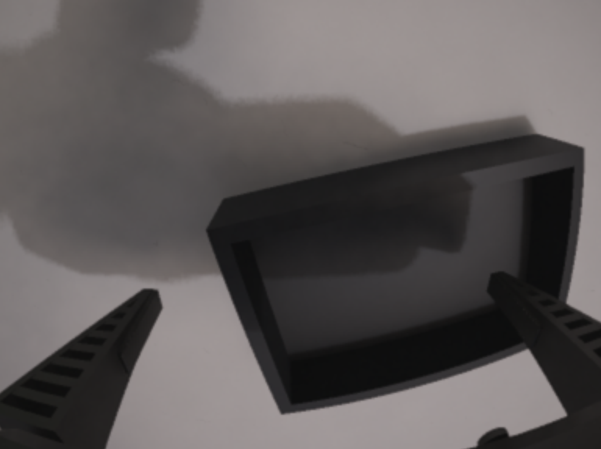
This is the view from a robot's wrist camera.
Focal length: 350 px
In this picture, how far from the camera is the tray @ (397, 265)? 12.6 centimetres
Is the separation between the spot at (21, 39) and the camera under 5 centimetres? No
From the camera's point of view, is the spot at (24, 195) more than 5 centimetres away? Yes
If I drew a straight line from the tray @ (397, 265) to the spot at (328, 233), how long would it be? 3.0 centimetres
